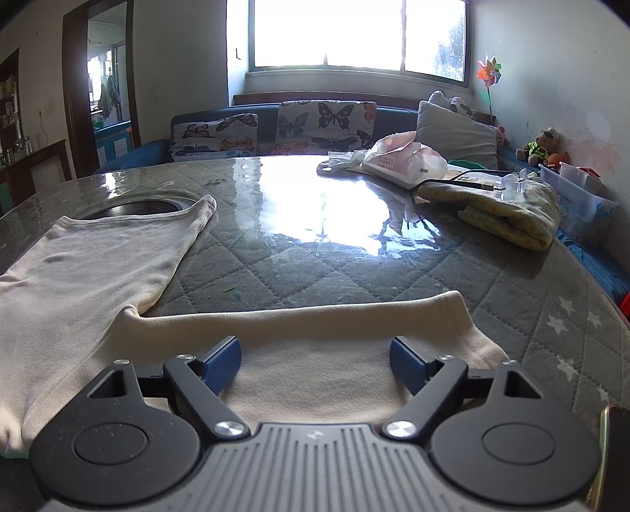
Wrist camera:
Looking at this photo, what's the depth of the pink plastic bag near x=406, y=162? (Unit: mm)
388

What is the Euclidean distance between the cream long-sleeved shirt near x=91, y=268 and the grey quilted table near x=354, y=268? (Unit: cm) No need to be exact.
26

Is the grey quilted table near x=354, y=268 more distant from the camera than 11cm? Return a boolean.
true

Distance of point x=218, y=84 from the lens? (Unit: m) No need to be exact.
1.67

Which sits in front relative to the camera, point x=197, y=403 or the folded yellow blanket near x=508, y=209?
point x=197, y=403

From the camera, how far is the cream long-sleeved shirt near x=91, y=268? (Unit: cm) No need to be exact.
24

